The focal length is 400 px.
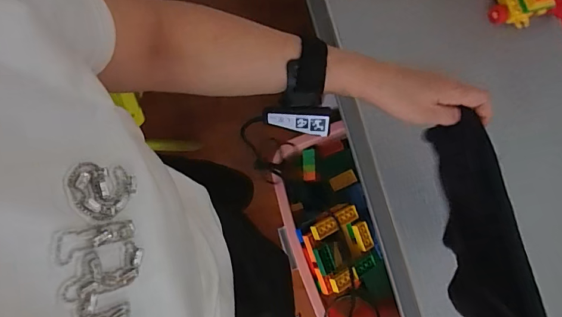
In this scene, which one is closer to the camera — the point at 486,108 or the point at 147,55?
the point at 147,55

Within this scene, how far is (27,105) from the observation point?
17.8cm

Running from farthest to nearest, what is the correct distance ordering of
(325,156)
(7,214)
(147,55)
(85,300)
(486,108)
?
(325,156), (486,108), (147,55), (85,300), (7,214)

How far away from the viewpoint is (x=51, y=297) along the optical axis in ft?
0.561

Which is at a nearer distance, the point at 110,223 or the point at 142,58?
the point at 110,223

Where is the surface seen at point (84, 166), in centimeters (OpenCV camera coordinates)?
(-9.9, 0.4, 19.8)

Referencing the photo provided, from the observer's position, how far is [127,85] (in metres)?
0.348

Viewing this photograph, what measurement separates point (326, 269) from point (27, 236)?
31.17 inches

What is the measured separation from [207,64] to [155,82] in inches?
1.94

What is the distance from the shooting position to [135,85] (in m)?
0.351

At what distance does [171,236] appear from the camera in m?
0.256

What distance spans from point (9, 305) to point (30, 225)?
0.103ft

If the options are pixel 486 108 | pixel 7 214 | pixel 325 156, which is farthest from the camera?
pixel 325 156

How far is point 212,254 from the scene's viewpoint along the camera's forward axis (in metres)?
0.345

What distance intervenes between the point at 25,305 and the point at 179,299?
0.111m

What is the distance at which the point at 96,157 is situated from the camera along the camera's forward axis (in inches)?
8.16

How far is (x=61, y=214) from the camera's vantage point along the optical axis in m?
0.179

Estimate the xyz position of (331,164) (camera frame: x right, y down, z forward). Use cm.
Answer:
(13.3, 1.6, 105.9)

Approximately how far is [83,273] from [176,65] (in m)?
0.206

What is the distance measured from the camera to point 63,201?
182 mm

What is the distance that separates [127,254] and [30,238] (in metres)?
0.058

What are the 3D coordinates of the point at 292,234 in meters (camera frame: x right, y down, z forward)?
(0.026, 0.175, 0.911)

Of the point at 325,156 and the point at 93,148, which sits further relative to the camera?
the point at 325,156
